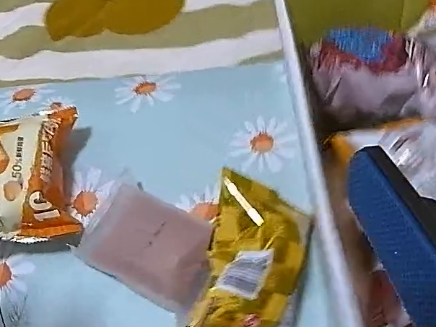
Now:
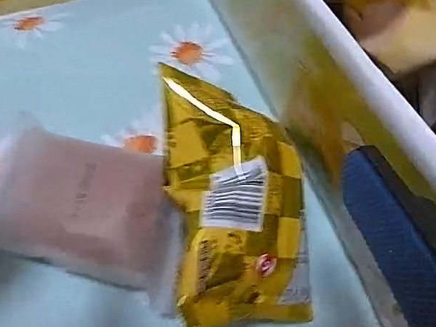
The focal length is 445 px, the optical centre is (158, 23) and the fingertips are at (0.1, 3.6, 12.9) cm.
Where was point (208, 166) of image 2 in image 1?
[237, 245]
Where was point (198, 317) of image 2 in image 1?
out of view
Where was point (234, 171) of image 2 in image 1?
[251, 255]
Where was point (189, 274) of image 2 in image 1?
[198, 314]
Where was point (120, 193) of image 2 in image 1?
[178, 246]
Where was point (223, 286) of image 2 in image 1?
out of view
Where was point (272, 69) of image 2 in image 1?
[317, 176]
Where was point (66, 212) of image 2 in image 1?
[136, 251]
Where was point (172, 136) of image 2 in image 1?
[220, 219]
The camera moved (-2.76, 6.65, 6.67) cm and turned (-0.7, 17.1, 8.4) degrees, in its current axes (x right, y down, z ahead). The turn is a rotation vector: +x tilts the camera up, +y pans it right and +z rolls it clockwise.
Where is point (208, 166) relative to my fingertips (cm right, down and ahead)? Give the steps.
In image 1: (237, 245)
Lens distortion: too large to triangulate
Estimated depth ≈ 17.2 cm
Right of the camera ≈ 2.0 cm
Down from the camera ≈ 5.8 cm
From the fingertips = (right, down, depth) - fingertips = (2.0, 5.8, 17.2) - (0.1, 3.6, 12.9) = (1.9, 2.2, 4.3) cm
Between the fingers? no
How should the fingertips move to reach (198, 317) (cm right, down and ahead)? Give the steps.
In image 1: out of view, so can't triangulate
Estimated depth ≈ 13.1 cm
Right of the camera ≈ 1.4 cm
Down from the camera ≈ 10.3 cm
From the fingertips = (right, down, depth) - fingertips = (1.4, 10.3, 13.1) - (0.1, 3.6, 12.9) = (1.3, 6.7, 0.2) cm
Between the fingers? no
